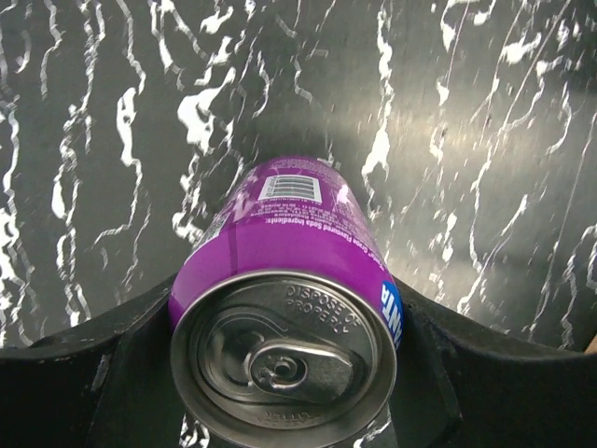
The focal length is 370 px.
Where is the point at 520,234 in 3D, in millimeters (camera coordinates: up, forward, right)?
(-5, 240, 152)

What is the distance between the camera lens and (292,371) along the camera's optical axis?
0.087 meters

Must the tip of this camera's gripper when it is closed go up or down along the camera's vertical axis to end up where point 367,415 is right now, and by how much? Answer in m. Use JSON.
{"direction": "down", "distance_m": 0.030}

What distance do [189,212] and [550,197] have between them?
243 millimetres

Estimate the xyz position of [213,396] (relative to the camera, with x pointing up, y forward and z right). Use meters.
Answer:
(-0.044, 0.093, -0.020)

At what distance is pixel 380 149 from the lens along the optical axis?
0.240 m

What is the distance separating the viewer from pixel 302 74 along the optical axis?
0.776 feet

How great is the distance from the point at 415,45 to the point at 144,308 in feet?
0.715

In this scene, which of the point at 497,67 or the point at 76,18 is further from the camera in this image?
the point at 76,18

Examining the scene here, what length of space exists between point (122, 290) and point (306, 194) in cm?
22.8

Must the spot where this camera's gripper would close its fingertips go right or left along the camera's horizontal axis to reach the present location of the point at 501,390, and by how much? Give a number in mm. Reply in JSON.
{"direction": "right", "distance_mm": 32}

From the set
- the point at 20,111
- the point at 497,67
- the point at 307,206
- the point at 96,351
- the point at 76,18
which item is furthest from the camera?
the point at 20,111

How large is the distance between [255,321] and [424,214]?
0.190 metres

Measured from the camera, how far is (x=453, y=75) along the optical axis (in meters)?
0.225

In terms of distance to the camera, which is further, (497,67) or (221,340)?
(497,67)

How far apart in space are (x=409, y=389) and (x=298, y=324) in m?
0.036

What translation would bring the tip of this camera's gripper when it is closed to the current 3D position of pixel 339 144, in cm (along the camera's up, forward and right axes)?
(7.3, 9.4, 3.3)

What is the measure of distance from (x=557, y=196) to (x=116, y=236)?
0.310 m

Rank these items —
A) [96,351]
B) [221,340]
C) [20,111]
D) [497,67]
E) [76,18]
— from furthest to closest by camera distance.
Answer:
[20,111], [76,18], [497,67], [221,340], [96,351]

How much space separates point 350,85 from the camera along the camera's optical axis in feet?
0.768

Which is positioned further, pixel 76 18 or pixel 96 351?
pixel 76 18

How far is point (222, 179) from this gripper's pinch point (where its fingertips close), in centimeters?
13.0

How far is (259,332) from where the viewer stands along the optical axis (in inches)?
3.40

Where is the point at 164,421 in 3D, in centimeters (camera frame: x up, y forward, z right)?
(-5.2, 9.6, -3.4)

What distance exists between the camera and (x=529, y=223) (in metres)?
0.237

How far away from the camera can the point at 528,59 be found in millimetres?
218

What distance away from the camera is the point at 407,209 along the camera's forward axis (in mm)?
246
